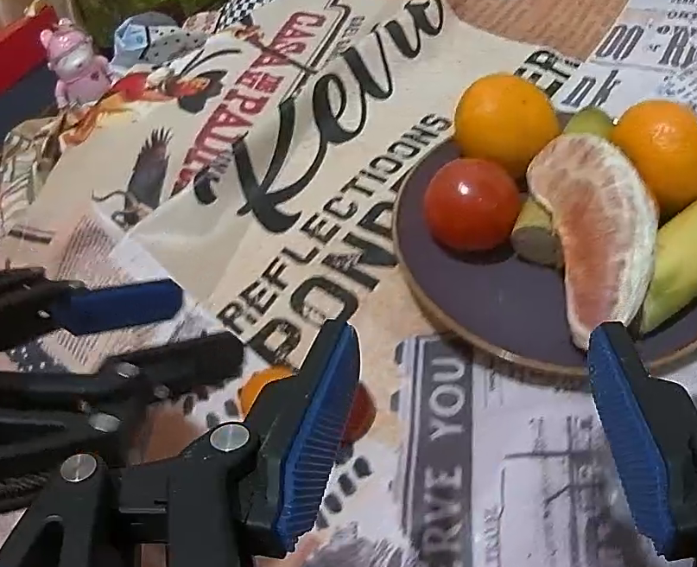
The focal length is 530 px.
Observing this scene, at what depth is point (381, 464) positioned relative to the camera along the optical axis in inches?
8.93

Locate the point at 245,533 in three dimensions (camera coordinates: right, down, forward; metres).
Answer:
(-0.017, 0.037, 0.073)

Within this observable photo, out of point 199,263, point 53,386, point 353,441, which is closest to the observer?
point 53,386

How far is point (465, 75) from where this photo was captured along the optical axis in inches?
15.59

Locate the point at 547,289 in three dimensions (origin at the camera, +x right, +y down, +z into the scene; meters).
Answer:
(0.099, 0.004, 0.256)

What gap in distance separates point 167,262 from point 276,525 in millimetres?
282

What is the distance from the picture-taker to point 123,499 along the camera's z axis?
3.08 inches

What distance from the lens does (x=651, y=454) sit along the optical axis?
0.071 metres

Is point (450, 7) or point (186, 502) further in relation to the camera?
point (450, 7)

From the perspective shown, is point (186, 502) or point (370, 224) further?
point (370, 224)

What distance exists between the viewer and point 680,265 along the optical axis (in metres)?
0.206

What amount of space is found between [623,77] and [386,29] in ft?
0.648

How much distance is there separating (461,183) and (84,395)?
0.194m

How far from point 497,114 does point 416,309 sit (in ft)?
0.382

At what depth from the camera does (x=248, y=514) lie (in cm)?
7.4

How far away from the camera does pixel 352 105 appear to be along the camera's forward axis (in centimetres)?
39.1

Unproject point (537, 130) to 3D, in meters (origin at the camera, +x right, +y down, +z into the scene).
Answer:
(0.104, -0.085, 0.275)

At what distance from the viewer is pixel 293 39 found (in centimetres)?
46.4

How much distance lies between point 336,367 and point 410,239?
0.177 metres

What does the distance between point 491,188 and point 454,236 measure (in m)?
0.030

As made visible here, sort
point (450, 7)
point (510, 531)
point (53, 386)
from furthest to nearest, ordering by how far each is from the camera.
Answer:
point (450, 7)
point (510, 531)
point (53, 386)

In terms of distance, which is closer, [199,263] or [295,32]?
[199,263]

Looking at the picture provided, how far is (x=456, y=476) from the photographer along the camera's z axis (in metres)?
0.213
